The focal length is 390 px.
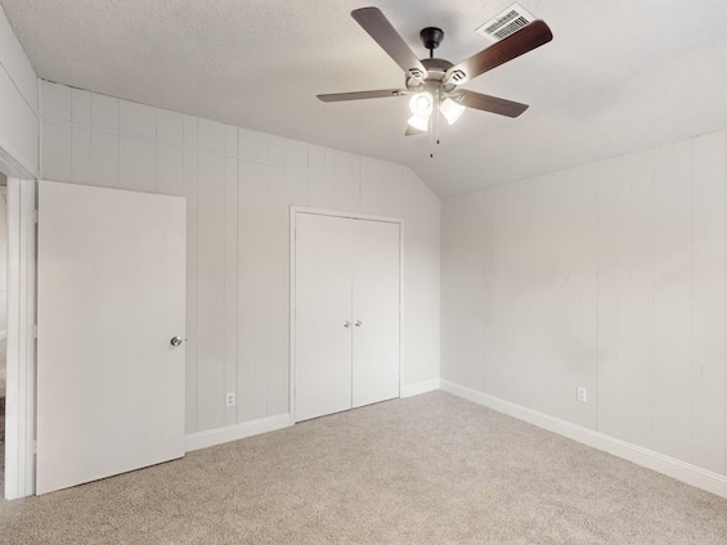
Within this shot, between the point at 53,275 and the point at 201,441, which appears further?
the point at 201,441

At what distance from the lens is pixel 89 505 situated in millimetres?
2374

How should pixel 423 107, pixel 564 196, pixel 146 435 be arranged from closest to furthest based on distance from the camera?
pixel 423 107
pixel 146 435
pixel 564 196

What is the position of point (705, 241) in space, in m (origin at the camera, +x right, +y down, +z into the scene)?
(2.29, -0.21, 2.50)

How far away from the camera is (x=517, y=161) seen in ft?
11.4

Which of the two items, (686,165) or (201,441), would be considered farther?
(201,441)

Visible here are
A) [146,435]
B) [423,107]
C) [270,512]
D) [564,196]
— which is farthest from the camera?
[564,196]

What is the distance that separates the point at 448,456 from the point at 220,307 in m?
2.16

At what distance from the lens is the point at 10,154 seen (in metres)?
2.03

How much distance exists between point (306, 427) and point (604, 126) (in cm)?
344

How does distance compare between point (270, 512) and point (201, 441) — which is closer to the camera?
point (270, 512)

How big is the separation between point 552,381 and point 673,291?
1.24 m

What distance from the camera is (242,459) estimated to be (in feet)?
9.61

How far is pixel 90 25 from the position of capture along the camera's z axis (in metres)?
2.01

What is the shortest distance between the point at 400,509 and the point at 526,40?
97.0 inches

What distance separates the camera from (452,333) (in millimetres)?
4435

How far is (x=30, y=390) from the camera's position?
8.25 feet

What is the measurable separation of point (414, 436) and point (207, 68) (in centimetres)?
312

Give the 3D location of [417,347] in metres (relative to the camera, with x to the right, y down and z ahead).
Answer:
(0.63, 0.87, 4.43)

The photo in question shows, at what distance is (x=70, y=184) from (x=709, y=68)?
393 centimetres

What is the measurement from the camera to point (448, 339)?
14.7 feet

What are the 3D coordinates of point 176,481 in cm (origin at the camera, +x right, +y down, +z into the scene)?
(-125, 141, 263)

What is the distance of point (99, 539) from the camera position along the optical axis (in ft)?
6.82
